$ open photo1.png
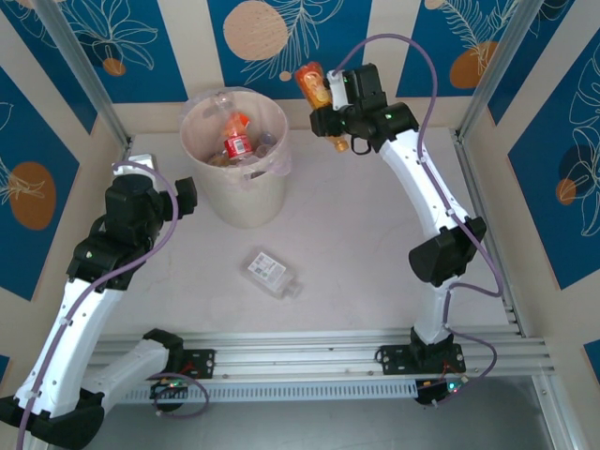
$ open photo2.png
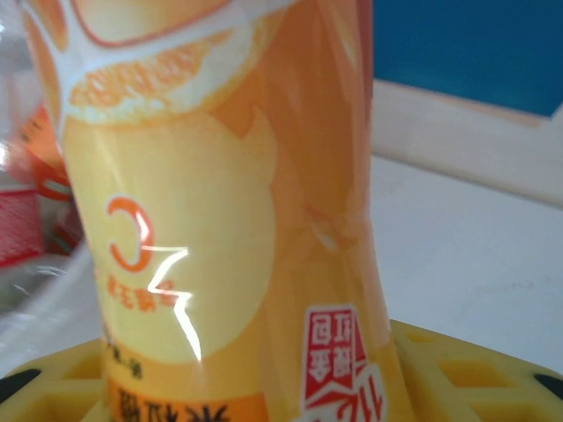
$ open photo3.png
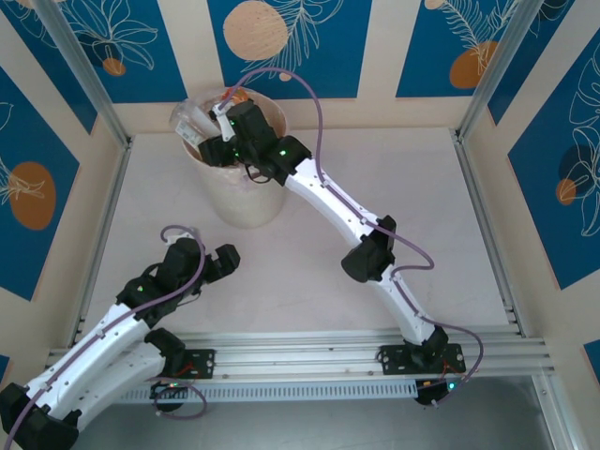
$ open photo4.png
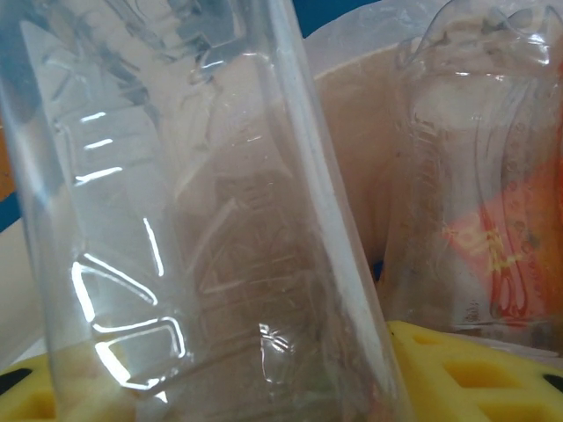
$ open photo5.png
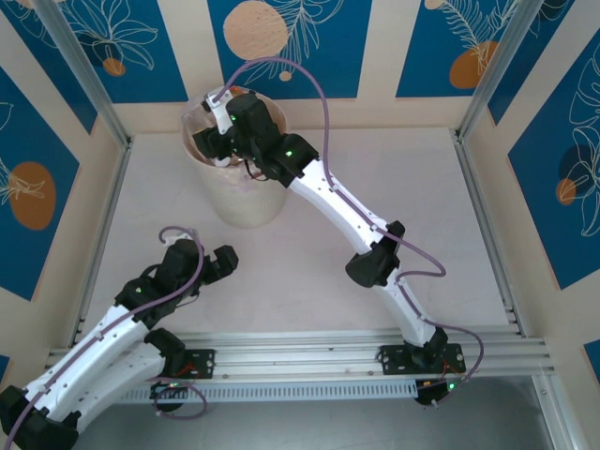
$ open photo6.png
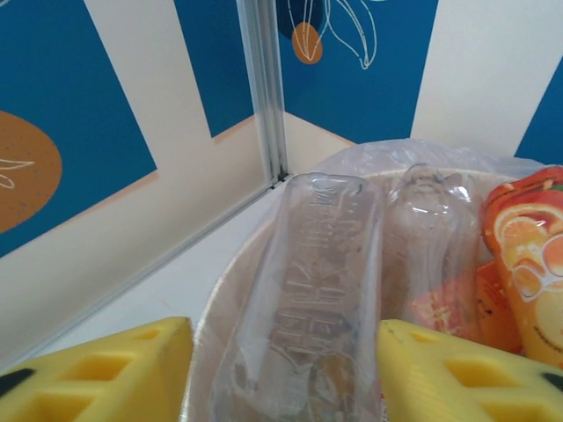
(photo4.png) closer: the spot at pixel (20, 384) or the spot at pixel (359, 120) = The spot at pixel (20, 384)
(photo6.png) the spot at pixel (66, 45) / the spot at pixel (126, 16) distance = 0.08 meters
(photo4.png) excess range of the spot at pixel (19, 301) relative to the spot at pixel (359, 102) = 0.30 meters
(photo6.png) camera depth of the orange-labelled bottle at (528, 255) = 0.17 meters
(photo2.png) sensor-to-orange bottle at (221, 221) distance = 0.05 meters
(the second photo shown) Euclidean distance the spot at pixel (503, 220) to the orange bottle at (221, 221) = 0.47 meters
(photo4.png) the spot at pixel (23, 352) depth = 0.48 meters
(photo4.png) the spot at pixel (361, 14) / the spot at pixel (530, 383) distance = 0.16 meters
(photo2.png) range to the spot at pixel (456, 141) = 0.41 meters
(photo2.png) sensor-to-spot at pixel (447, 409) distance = 0.05 meters
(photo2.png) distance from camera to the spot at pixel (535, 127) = 0.35 meters
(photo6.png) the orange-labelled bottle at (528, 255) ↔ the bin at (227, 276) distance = 0.15 meters
